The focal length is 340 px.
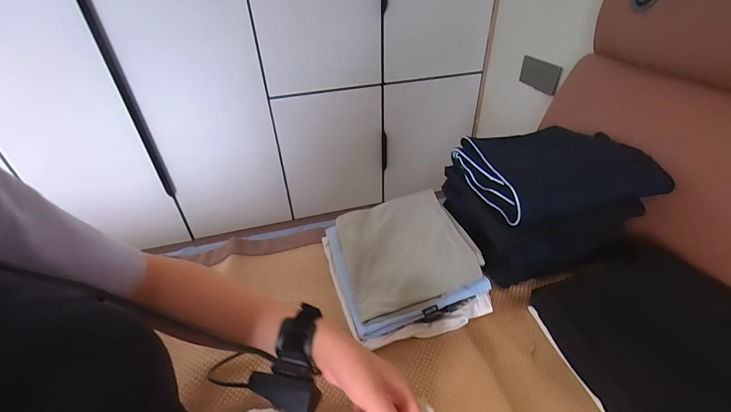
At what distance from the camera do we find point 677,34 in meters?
0.642

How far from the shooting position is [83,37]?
0.973m

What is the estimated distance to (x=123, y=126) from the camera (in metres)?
1.111

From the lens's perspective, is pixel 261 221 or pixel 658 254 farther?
pixel 261 221

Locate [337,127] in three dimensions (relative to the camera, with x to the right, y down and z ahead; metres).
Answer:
(-0.113, -0.319, 1.378)

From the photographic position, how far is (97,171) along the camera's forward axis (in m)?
1.150

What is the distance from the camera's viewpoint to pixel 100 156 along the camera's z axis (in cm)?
113.3

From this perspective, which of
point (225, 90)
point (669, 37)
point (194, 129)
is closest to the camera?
point (669, 37)

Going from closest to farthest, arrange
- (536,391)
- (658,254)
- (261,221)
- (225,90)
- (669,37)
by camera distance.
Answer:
1. (536,391)
2. (658,254)
3. (669,37)
4. (225,90)
5. (261,221)

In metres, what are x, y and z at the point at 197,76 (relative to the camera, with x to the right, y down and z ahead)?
(-0.689, -0.528, 1.390)

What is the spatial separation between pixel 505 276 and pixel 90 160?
1307 mm

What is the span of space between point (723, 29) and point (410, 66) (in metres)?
0.712

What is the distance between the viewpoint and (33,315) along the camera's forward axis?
23.2cm

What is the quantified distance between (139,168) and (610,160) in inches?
53.02

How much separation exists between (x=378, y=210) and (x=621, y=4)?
610mm

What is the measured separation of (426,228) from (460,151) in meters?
0.176

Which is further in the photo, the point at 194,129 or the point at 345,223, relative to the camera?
the point at 194,129

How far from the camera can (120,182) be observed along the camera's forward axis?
118.4cm

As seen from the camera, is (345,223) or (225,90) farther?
(225,90)

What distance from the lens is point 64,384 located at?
247mm

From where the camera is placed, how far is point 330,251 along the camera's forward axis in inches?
27.12

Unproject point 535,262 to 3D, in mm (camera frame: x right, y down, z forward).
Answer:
(302, 101, 604)

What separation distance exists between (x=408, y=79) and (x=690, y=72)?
73.1 centimetres
